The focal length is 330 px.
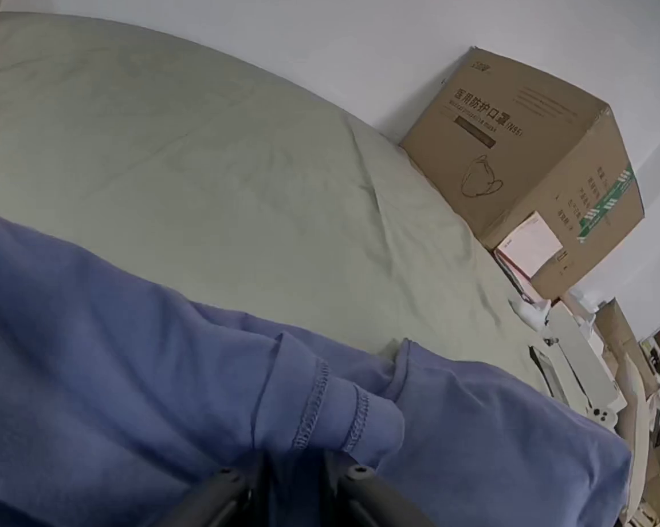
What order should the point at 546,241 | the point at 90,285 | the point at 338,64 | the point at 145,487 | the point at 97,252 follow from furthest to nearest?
the point at 338,64
the point at 546,241
the point at 97,252
the point at 90,285
the point at 145,487

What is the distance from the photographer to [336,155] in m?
0.48

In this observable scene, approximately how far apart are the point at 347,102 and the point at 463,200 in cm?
51.8

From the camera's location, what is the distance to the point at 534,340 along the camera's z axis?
49.2cm

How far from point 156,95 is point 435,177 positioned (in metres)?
0.83

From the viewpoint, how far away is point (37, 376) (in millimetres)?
81

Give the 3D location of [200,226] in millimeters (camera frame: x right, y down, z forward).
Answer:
(-77, -24, 186)

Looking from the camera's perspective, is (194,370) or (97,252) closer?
(194,370)

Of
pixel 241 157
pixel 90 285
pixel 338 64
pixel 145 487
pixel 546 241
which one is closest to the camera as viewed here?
pixel 145 487

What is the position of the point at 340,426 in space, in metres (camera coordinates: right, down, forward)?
(0.005, 0.059, 0.108)

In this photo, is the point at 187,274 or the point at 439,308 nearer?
the point at 187,274

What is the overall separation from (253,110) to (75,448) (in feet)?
1.49

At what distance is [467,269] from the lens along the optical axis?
1.551 feet

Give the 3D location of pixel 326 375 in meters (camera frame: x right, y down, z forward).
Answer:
(-0.001, 0.042, 0.118)

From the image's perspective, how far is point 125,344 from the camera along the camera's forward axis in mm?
104

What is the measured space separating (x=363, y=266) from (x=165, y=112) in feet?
0.81

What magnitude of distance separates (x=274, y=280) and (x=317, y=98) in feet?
2.83

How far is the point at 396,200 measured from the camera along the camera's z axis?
0.48 metres

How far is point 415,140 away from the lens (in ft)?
3.64

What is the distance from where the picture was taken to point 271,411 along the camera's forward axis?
0.11m

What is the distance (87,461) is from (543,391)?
48.2 cm

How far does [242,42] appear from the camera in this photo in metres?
0.83

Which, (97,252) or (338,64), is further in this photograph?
(338,64)
